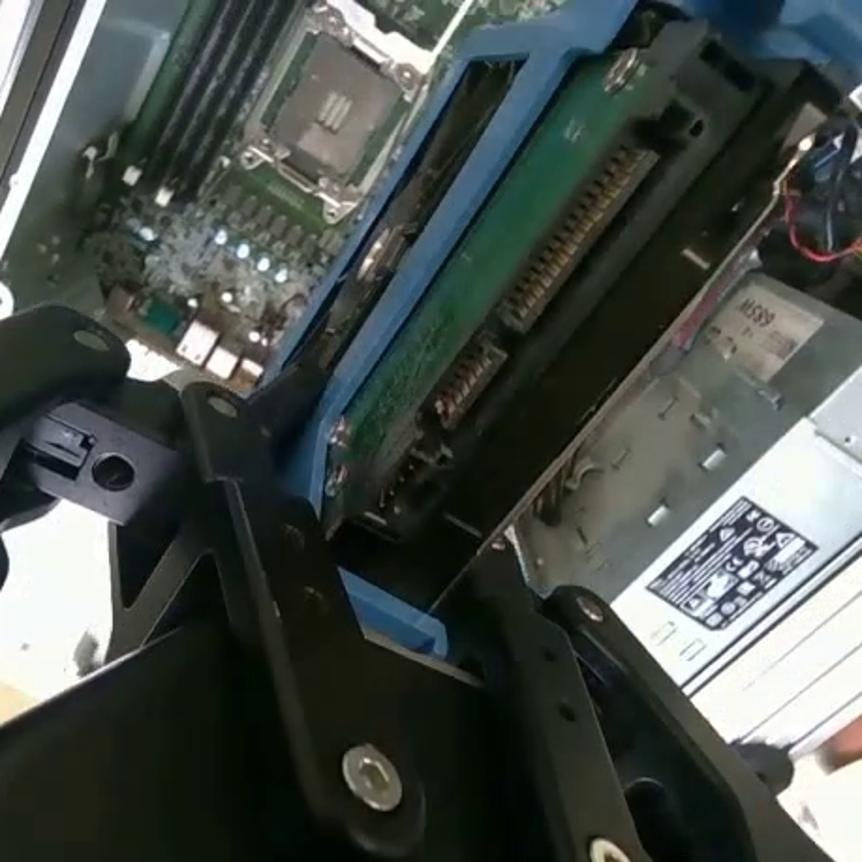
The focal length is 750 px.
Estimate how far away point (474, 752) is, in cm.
8.6
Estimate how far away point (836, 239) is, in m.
0.368
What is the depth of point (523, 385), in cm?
11.1
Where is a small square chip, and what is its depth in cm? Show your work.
Location: (340, 102)
Opposite edges: (294, 169), (365, 63)
Size in pixels = √((365 − 294)² + (169 − 63)²) = 128 px
True size ≈ 6.8 cm
Distance = focal length × true size / size in pixels = 750 × 6.8 / 128 = 39.8 cm
